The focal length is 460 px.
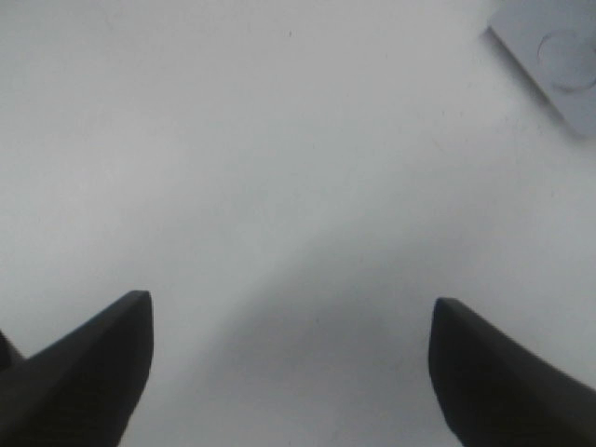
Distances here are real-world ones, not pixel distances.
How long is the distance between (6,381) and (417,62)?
0.853ft

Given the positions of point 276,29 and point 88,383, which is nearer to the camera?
point 88,383

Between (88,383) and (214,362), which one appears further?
(214,362)

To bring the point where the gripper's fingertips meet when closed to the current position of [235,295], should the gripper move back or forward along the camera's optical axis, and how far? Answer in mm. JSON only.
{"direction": "forward", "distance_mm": 126}

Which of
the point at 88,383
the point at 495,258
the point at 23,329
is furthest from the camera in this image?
the point at 495,258

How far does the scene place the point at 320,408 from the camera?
24.9 cm

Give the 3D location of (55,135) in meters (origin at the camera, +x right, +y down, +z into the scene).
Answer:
(-0.126, -0.037, 0.243)

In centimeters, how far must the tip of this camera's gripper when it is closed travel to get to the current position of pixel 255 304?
13.1

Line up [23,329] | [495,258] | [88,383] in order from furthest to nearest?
[495,258] → [23,329] → [88,383]

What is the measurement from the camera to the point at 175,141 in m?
0.250

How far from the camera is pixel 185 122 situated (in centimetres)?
25.2

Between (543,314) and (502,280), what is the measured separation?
1.26 inches

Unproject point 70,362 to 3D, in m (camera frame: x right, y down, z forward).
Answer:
(-0.037, 0.026, 0.077)

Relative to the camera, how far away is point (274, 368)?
24.7 centimetres

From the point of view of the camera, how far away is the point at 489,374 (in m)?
0.099

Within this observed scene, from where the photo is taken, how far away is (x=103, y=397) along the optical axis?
0.085 meters

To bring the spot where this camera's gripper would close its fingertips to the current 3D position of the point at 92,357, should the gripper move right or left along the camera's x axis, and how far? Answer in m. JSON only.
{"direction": "left", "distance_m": 0.035}

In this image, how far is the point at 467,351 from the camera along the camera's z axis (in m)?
0.107

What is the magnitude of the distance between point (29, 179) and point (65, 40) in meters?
0.076

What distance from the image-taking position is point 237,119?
255 millimetres

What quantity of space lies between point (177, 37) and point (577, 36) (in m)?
0.209

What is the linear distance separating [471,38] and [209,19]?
15.5 centimetres

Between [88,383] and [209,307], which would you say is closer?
[88,383]

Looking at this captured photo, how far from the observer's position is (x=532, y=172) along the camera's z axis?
282 mm

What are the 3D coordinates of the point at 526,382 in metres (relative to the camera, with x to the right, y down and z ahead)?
(0.042, 0.033, 0.087)

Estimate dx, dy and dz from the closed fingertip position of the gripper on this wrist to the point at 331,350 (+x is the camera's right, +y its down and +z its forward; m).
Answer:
(0.018, 0.047, 0.132)

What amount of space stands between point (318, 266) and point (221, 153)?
0.268 feet
